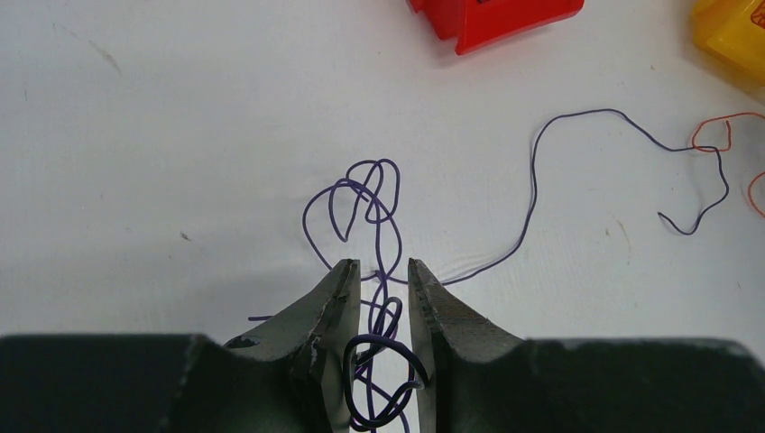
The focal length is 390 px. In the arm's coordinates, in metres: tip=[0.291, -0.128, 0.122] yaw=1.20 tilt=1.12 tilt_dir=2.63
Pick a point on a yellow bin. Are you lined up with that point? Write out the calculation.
Yellow bin: pixel (729, 20)
Spot straight below the gripper: (340, 284)
Gap right in the picture ≈ 0.319 m
Gap up in the picture ≈ 0.226 m
Picture right, in the arm's axes = (cos(yaw), sin(yaw)) = (cos(1.20), sin(1.20)) = (0.362, 0.932)
Picture up, in the arm's axes = (-sin(yaw), cos(yaw)) = (-0.932, 0.362)
Move = gap right × picture right + gap up × picture up = 0.319 × (0.362, 0.932) + 0.226 × (-0.932, 0.362) = (-0.095, 0.379) m
Target = tip + move = (0.291, -0.128) + (-0.095, 0.379) = (0.196, 0.251) m
Distance to move = √((-0.095)² + 0.379²) = 0.391 m
Lined up (within 0.02 m)? 0.391 ≥ 0.02, so no
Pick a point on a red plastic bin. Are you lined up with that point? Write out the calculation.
Red plastic bin: pixel (482, 22)
Spot straight below the gripper: (340, 284)
Gap right in the picture ≈ 0.082 m
Gap up in the picture ≈ 0.172 m
Picture right, in the arm's axes = (cos(yaw), sin(yaw)) = (cos(1.20), sin(1.20)) = (0.362, 0.932)
Picture up, in the arm's axes = (-sin(yaw), cos(yaw)) = (-0.932, 0.362)
Move = gap right × picture right + gap up × picture up = 0.082 × (0.362, 0.932) + 0.172 × (-0.932, 0.362) = (-0.131, 0.139) m
Target = tip + move = (0.291, -0.128) + (-0.131, 0.139) = (0.160, 0.011) m
Distance to move = √((-0.131)² + 0.139²) = 0.191 m
Lined up (within 0.02 m)? 0.191 ≥ 0.02, so no
